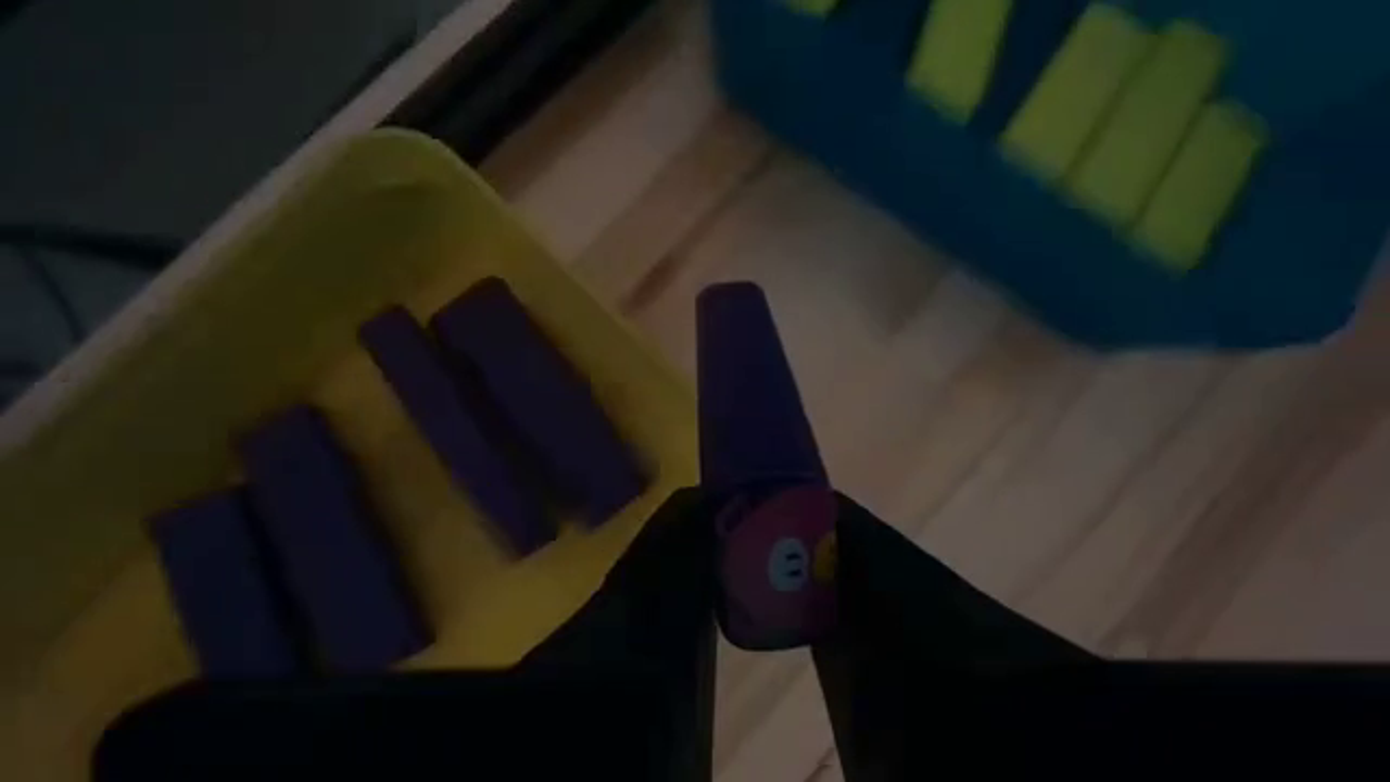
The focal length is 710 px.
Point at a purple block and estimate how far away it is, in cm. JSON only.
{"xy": [394, 337], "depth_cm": 19.2}
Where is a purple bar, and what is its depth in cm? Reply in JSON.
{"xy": [485, 326], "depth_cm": 19.6}
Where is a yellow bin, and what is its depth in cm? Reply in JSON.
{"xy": [387, 231], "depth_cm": 19.8}
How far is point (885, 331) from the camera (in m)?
0.221
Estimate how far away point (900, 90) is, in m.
0.166
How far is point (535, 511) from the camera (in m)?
0.188
